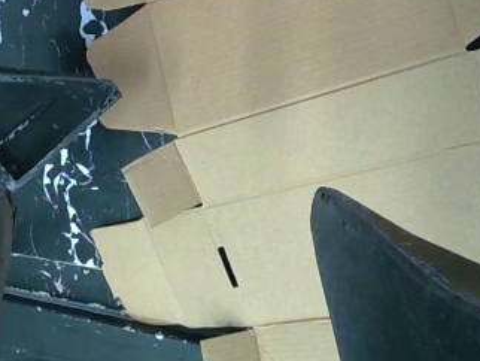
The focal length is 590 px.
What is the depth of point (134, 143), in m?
0.413
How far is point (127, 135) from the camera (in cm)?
41.5
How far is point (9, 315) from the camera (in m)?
0.500
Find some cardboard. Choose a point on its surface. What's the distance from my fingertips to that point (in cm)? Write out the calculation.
Where the fingertips would meet: at (164, 206), depth ≈ 14.9 cm
Cardboard: at (458, 100), depth ≈ 31.2 cm
Forward = object depth - fingertip depth = 31.2 - 14.9 = 16.3 cm
Right of the fingertips ≈ 15.6 cm
Down from the fingertips ≈ -3.5 cm
Total distance = sqrt(forward^2 + right^2 + down^2) = sqrt(16.3^2 + 15.6^2 + (-3.5)^2) = 22.8 cm
